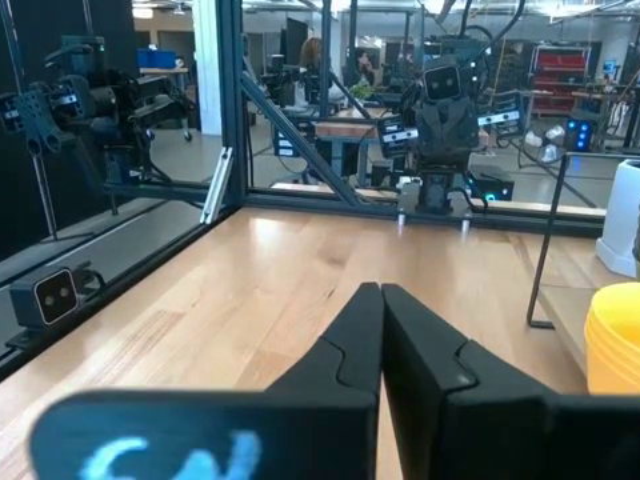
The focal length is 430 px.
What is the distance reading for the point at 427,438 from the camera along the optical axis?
0.231 feet

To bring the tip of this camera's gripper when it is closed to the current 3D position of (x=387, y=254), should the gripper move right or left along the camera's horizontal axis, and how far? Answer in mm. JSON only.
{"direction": "right", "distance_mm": 91}

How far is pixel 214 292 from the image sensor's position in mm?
559

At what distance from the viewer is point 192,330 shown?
0.469 m

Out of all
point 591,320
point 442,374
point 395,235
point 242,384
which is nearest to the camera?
point 442,374

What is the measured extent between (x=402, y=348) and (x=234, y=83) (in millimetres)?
872

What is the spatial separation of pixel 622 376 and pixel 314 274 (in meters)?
0.412

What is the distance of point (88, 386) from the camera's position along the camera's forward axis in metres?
0.380

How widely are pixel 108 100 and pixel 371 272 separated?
0.607m

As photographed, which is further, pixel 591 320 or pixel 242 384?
pixel 242 384

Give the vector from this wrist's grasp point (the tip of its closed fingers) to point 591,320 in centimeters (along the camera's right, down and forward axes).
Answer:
(15.9, 3.2, 16.4)

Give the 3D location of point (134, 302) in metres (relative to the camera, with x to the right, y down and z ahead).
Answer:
(-0.222, 0.074, 0.532)

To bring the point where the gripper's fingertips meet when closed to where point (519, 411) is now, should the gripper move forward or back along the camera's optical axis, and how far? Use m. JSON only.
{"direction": "back", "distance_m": 0.066}

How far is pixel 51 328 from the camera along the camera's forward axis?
449mm

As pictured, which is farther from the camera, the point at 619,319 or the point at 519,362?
the point at 519,362

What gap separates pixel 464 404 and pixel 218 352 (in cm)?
39.6

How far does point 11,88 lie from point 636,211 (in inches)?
100.17

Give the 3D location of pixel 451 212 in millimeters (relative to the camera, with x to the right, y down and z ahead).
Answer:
(247, -51, 815)

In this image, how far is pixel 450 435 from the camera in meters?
0.060

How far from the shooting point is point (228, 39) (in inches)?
33.17

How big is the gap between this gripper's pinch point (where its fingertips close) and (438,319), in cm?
2.5

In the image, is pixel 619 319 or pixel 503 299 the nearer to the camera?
pixel 619 319

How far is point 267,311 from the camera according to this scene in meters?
0.517

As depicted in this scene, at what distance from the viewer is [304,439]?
1.44 inches

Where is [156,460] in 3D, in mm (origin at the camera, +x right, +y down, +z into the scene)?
(-14, 19, 38)

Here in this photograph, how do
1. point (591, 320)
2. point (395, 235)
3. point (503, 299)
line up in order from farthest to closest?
point (395, 235) > point (503, 299) > point (591, 320)
